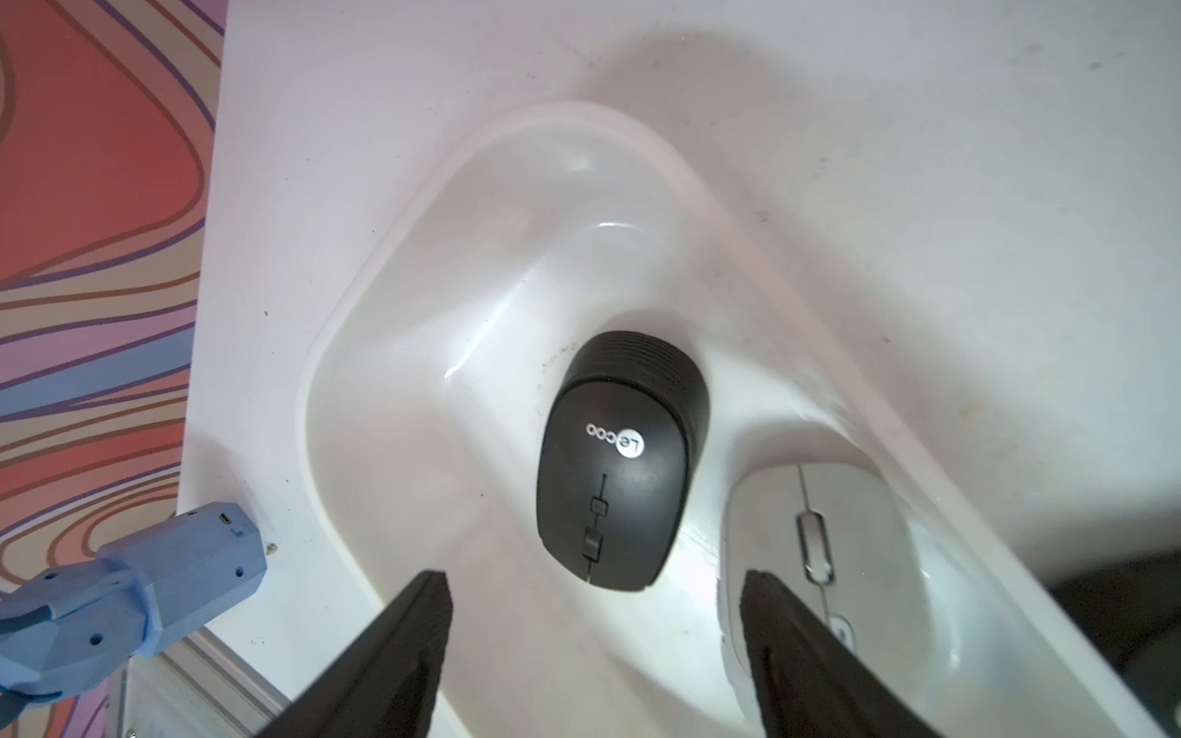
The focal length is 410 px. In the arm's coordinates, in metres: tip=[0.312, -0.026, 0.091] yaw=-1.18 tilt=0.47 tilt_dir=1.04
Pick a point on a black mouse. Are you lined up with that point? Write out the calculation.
Black mouse: at (616, 460)
Spot straight below the gripper: (637, 496)
Offset right in the image ~ -0.007 m
Offset up in the image ~ 0.013 m
Image right, in the arm's axes = (cos(yaw), sin(yaw)) = (cos(-1.18), sin(-1.18)) = (0.381, -0.925)
Image up, in the arm's axes = (-sin(yaw), cos(yaw)) = (0.925, 0.381)
Move = offset right * image right + offset up * image up = -0.007 * (0.381, -0.925) + 0.013 * (0.925, 0.381) = (0.009, 0.011) m
New position = tip + move = (0.312, -0.026) + (0.009, 0.011) = (0.321, -0.015) m
Length of the move = sqrt(0.009**2 + 0.011**2) = 0.014 m
Lined up (within 0.02 m)? 0.014 < 0.02, so yes
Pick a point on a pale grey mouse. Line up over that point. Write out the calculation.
Pale grey mouse: at (817, 543)
Spot straight below the gripper: (637, 496)
Offset right in the image ~ 0.058 m
Offset up in the image ~ -0.006 m
Image right, in the arm's axes = (cos(yaw), sin(yaw)) = (cos(-1.18), sin(-1.18)) = (0.381, -0.925)
Image up, in the arm's axes = (-sin(yaw), cos(yaw)) = (0.925, 0.381)
Move = offset right * image right + offset up * image up = 0.058 * (0.381, -0.925) + (-0.006) * (0.925, 0.381) = (0.017, -0.056) m
New position = tip + move = (0.312, -0.026) + (0.017, -0.056) = (0.329, -0.082) m
Length of the move = sqrt(0.017**2 + (-0.056)**2) = 0.059 m
Lined up already (within 0.02 m)? 0.059 >= 0.02, so no
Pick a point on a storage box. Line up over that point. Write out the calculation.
Storage box: at (382, 268)
Spot straight below the gripper: (637, 496)
Offset right in the image ~ -0.078 m
Offset up in the image ~ 0.075 m
Image right, in the arm's axes = (cos(yaw), sin(yaw)) = (cos(-1.18), sin(-1.18)) = (0.381, -0.925)
Image up, in the arm's axes = (-sin(yaw), cos(yaw)) = (0.925, 0.381)
Move = offset right * image right + offset up * image up = -0.078 * (0.381, -0.925) + 0.075 * (0.925, 0.381) = (0.040, 0.101) m
New position = tip + move = (0.312, -0.026) + (0.040, 0.101) = (0.352, 0.075) m
Length of the move = sqrt(0.040**2 + 0.101**2) = 0.109 m
Lined up already (within 0.02 m)? 0.109 >= 0.02, so no
